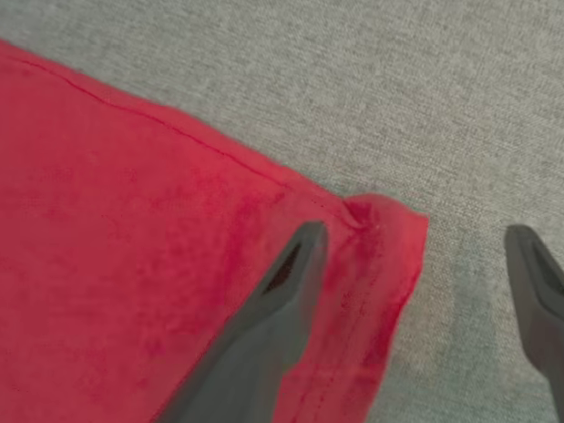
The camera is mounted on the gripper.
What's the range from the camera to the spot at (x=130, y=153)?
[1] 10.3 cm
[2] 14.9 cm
2
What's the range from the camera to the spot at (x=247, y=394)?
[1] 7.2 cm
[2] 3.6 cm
1
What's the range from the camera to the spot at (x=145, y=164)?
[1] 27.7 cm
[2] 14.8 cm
2
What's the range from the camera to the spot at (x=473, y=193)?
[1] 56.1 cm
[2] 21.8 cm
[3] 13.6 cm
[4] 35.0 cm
3
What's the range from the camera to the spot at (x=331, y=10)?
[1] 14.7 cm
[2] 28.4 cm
1
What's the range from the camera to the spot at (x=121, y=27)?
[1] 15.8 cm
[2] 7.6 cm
1
